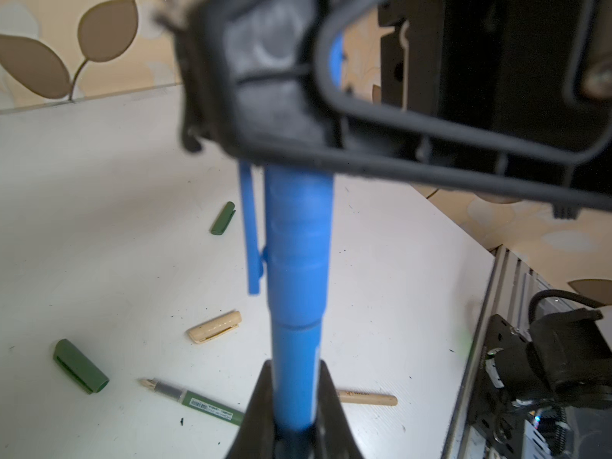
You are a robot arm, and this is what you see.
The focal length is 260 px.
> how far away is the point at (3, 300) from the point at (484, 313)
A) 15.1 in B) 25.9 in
B
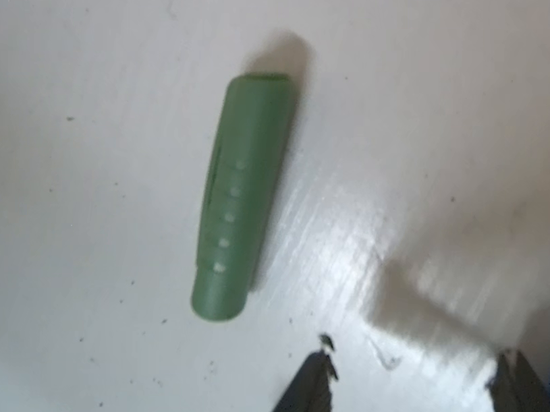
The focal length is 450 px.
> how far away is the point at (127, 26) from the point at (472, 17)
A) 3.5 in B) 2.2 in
A
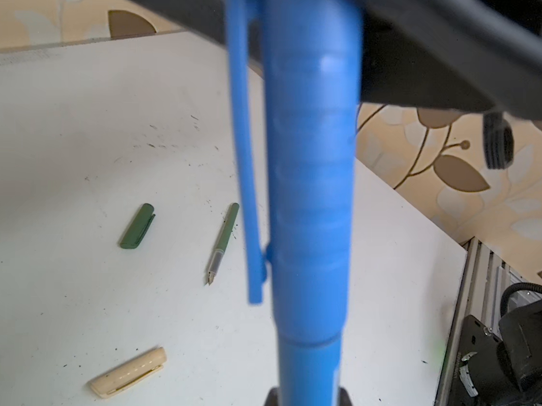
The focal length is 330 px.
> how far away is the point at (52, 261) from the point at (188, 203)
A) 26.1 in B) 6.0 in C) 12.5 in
B
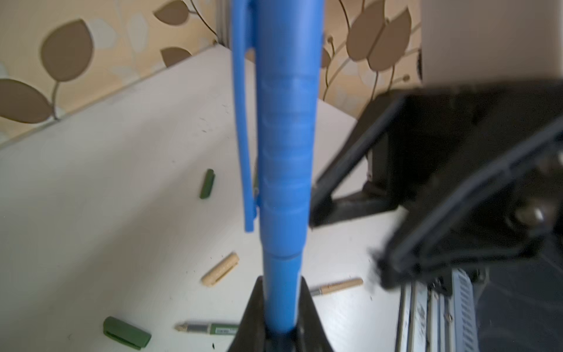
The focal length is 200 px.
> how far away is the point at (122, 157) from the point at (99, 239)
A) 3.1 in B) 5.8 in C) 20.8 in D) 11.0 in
B
